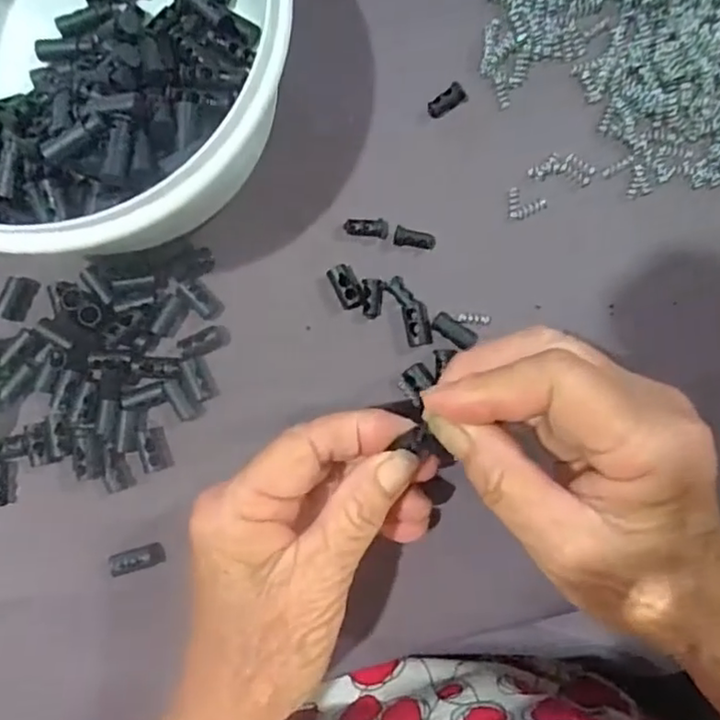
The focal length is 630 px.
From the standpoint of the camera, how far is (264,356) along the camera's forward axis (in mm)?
277

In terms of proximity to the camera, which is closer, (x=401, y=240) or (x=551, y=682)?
(x=401, y=240)

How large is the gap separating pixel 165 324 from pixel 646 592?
207 mm

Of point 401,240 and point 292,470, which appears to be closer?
point 292,470

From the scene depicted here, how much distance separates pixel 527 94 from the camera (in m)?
0.276

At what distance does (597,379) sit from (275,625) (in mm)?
129

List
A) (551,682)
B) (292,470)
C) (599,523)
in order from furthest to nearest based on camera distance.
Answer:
(551,682) → (292,470) → (599,523)

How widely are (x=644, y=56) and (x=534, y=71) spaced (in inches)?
1.82

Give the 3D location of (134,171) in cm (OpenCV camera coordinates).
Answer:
(-8.0, -6.7, 22.4)

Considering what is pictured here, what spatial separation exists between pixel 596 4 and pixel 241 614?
286mm

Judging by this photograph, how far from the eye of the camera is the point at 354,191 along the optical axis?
0.280 metres

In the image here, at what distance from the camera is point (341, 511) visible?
0.218 metres

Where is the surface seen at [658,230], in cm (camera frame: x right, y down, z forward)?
(13.2, -5.7, 27.8)

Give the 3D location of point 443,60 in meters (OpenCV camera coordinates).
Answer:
(0.037, -0.132, 0.277)

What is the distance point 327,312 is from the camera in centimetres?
27.7

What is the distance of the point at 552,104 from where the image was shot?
0.276 meters

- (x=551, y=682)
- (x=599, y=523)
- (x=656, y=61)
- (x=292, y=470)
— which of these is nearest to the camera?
(x=599, y=523)

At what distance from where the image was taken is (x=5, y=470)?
0.268m

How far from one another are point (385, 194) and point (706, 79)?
146mm

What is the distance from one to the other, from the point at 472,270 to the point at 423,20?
0.111m

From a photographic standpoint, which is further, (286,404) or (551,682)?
(551,682)

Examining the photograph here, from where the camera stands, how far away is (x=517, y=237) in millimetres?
278

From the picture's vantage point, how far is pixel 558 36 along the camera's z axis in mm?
276
